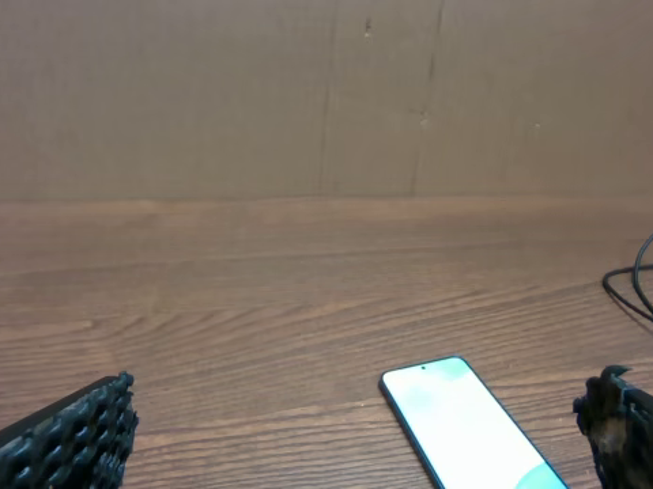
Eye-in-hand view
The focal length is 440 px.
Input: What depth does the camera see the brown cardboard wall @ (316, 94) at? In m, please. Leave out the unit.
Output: 0.579
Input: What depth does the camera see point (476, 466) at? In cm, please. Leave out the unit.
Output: 27.4
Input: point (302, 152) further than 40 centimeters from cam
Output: Yes.
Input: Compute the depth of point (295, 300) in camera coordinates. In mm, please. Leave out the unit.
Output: 418
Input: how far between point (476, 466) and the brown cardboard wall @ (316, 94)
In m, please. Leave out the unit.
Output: 0.467
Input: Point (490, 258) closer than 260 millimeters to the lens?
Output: No.
